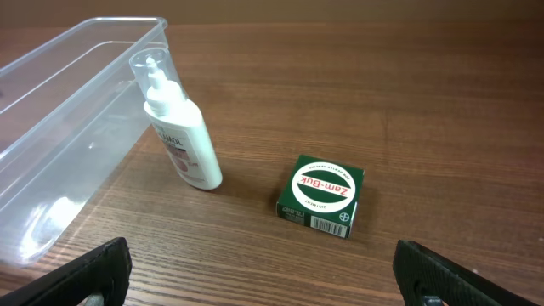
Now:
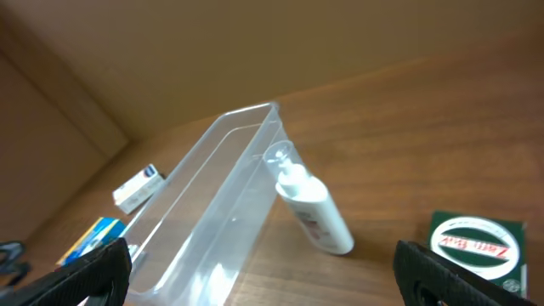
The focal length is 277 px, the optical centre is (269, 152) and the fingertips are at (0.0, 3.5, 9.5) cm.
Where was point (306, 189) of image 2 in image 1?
[178, 111]
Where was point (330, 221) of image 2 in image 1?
[200, 151]
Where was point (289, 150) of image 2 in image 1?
[163, 57]
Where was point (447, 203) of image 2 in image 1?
[312, 150]
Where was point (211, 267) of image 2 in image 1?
[49, 197]
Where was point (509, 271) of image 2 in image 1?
[345, 206]
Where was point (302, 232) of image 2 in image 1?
[171, 165]
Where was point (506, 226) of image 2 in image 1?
[350, 172]
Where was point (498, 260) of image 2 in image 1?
[340, 197]
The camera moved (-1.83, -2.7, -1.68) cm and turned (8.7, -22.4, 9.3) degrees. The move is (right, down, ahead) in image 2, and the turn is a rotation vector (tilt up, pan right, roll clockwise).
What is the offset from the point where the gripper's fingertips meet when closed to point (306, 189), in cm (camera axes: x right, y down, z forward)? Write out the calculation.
Match in image 1: (178, 111)
Lens distortion: small
With the camera's turn undone = (178, 111) rotated by (-8.7, 22.4, -9.3) degrees = (288, 160)
Disparity in y = 160 - 189 = -29 px
Pixels from centre = 160 - 152 = 8 px
Depth = (focal length * move down - pixels from centre * move ahead) / disparity = (277 * (-2.7) - 8 * (-1.68)) / (-29) = (-747.9 - (-13.44)) / (-29) = -734.46 / (-29) = 25.3 cm
Right of the camera = (x - centre x) * depth / focal length = (306 - 269) * 25.3 / 277 = 3.4 cm
Down from the camera = (y - centre y) * depth / focal length = (189 - 152) * 25.3 / 277 = 3.4 cm
Offset = (right, down, depth) - fingertips = (3.4, 3.4, 25.3) - (0.0, 3.5, 9.5) = (3.4, -0.1, 15.8) cm
Between the fingers? no
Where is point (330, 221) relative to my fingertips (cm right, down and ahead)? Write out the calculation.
Match in image 1: (200, 151)
Lens distortion: small
With the camera's turn undone = (200, 151) rotated by (-8.7, 22.4, -9.3) degrees = (314, 196)
Disparity in y = 196 - 221 = -25 px
Pixels from centre = 196 - 152 = 44 px
Depth = (focal length * move down - pixels from centre * move ahead) / disparity = (277 * (-2.7) - 44 * (-1.68)) / (-25) = (-747.9 - (-73.92)) / (-25) = -673.98 / (-25) = 27.0 cm
Right of the camera = (x - centre x) * depth / focal length = (330 - 269) * 27.0 / 277 = 5.9 cm
Down from the camera = (y - centre y) * depth / focal length = (221 - 152) * 27.0 / 277 = 6.7 cm
Offset = (right, down, depth) - fingertips = (5.9, 6.7, 27.0) - (0.0, 3.5, 9.5) = (5.9, 3.2, 17.5) cm
Between the fingers? no
